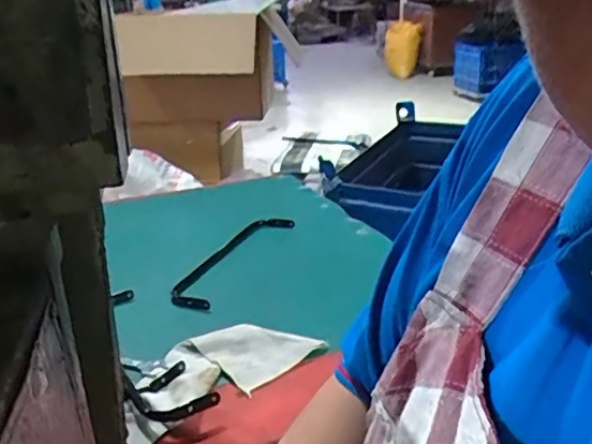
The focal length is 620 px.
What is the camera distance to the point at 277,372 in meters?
0.838

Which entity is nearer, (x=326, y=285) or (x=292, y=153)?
(x=326, y=285)

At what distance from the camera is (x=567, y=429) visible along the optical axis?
20.3cm

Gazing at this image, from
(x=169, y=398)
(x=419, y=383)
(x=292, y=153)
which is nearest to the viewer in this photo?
(x=419, y=383)

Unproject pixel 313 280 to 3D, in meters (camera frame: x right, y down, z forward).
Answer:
(0.036, 0.120, 1.284)

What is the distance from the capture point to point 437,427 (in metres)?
0.242

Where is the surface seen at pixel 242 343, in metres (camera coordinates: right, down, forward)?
(-0.075, 0.171, 0.878)

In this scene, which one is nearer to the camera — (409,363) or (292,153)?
(409,363)

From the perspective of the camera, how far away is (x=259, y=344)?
0.881 m

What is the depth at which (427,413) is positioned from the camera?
0.252 meters

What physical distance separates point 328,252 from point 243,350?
1.553 ft

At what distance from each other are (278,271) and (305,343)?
398mm

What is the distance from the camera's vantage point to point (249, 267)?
124.5cm

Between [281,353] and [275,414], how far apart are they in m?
0.131

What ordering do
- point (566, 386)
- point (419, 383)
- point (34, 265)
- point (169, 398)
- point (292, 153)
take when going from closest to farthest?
1. point (34, 265)
2. point (566, 386)
3. point (419, 383)
4. point (169, 398)
5. point (292, 153)

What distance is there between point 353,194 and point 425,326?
5.885ft

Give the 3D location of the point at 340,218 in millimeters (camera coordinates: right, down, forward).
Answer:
(98, -8, 1379)

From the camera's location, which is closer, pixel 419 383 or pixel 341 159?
pixel 419 383

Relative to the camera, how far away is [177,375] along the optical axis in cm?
82.2

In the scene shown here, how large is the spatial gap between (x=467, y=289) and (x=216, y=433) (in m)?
0.540

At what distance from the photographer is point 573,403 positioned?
0.670ft

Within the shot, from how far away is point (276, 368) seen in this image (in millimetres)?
845

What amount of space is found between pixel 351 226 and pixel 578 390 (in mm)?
1133
